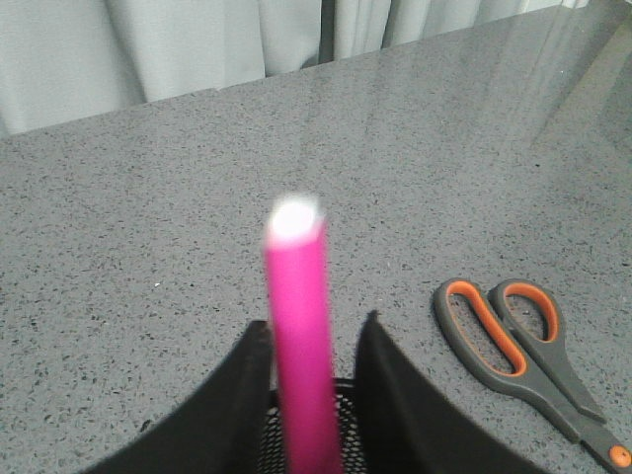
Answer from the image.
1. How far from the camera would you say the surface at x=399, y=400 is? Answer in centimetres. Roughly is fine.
9 cm.
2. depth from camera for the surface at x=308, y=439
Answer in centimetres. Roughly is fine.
10 cm.
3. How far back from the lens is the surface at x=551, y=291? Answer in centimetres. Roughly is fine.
33 cm.
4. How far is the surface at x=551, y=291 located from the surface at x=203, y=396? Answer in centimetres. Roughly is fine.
30 cm.
